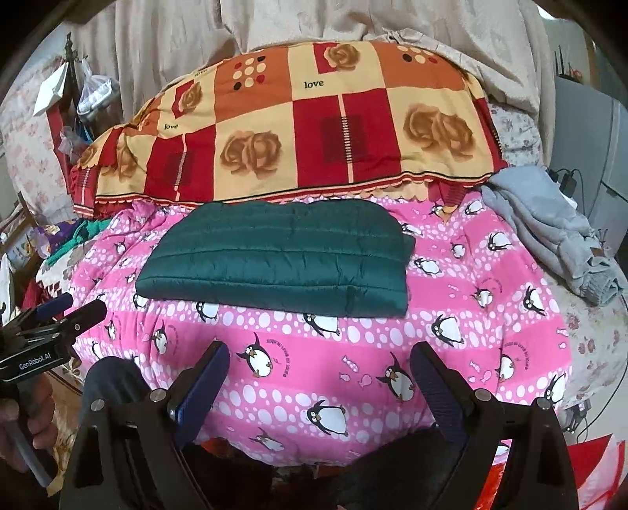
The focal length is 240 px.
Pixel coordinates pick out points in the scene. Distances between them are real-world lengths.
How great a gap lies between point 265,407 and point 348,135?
2.070ft

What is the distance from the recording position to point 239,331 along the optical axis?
1.119ft

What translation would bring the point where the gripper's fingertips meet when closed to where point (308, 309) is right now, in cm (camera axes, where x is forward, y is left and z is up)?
(19.9, 1.2, -0.6)

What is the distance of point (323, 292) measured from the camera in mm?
308

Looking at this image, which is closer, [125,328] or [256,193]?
[125,328]

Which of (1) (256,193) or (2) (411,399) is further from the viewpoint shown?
(1) (256,193)

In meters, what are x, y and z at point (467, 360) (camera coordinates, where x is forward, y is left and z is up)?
(0.270, -0.205, -0.112)

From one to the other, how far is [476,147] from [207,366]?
686 millimetres

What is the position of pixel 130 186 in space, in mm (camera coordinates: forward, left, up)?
(572, 602, 297)

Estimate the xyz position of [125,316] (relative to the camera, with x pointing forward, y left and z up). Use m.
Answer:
(0.374, 0.387, -0.076)

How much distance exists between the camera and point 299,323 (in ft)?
1.121

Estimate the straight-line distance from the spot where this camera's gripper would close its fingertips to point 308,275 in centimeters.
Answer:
18.2

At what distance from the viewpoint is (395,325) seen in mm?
321

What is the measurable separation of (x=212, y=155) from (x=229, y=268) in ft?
1.773

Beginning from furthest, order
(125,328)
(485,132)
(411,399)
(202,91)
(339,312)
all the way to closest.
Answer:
(202,91)
(485,132)
(125,328)
(339,312)
(411,399)

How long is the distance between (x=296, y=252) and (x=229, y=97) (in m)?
0.648

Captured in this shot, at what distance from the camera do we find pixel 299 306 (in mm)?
328

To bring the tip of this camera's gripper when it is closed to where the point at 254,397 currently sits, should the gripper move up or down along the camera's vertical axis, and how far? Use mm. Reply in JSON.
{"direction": "down", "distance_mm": 124}

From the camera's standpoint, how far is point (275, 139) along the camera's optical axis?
1.940ft

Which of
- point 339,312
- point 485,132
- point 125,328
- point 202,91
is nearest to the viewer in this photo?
point 339,312

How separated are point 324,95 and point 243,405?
73.6cm

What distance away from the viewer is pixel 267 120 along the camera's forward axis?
58.3cm

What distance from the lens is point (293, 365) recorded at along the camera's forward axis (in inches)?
11.97

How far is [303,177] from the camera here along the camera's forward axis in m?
0.608

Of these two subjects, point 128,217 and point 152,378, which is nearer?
point 152,378

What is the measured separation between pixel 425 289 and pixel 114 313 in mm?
618

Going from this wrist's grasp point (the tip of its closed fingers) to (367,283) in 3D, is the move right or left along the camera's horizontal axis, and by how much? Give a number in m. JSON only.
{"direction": "right", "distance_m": 0.062}
